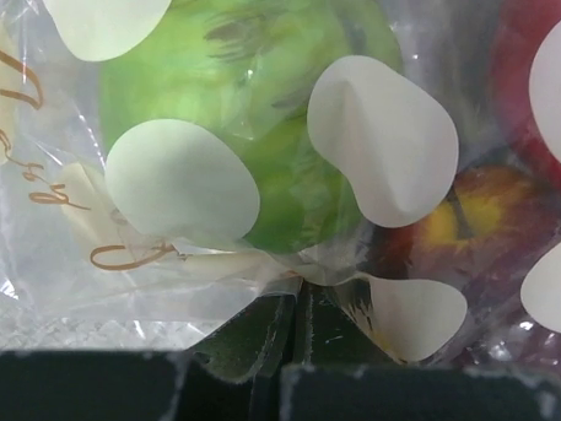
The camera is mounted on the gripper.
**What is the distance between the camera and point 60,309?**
19.4 cm.

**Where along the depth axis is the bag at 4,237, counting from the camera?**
18.1 cm.

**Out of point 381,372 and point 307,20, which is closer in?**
Point 381,372.

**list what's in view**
green round produce, red and yellow fruit, clear plastic bag with white spots, dark gripper

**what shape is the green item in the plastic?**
roughly round

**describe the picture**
A close-up of a dark gripper by clear plastic packaging with white spots and brown script, with a green round item and red-yellow fruit showing through.

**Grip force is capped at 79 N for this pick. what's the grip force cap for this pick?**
79 N

